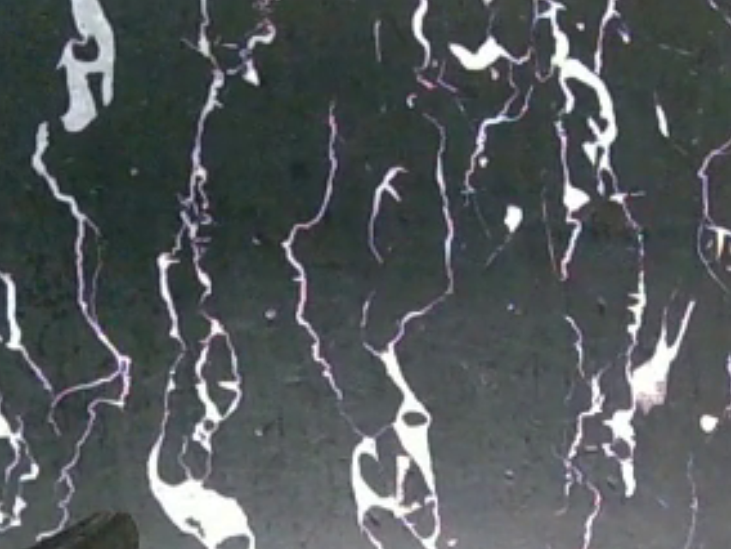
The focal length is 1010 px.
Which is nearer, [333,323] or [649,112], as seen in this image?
[333,323]

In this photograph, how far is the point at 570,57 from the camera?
1.015ft

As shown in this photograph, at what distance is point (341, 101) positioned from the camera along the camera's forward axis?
0.291m

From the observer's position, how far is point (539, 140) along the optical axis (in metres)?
0.304

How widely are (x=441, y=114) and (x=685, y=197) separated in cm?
8.3

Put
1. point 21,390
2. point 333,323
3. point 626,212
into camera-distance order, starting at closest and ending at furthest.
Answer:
point 21,390, point 333,323, point 626,212

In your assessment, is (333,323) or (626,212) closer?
(333,323)

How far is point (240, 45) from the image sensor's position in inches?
11.25

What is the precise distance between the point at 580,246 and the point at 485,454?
69 millimetres

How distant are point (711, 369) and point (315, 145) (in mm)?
141

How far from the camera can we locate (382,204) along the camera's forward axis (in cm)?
29.1

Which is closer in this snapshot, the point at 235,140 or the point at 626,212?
the point at 235,140

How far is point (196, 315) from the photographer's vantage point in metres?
0.275

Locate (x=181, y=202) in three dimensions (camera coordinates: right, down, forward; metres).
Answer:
(-0.048, -0.018, 0.277)

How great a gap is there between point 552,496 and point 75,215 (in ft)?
0.508

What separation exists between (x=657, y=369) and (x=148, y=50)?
0.173 m

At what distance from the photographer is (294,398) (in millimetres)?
279

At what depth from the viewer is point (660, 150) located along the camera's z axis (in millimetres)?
314

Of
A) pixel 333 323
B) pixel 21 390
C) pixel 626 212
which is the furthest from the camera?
pixel 626 212

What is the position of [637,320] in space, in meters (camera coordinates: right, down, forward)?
(0.084, 0.014, 0.307)

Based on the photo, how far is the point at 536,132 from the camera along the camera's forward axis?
0.999 feet

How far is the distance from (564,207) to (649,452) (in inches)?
3.13

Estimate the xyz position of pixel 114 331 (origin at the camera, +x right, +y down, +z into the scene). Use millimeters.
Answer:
(-65, 15, 270)
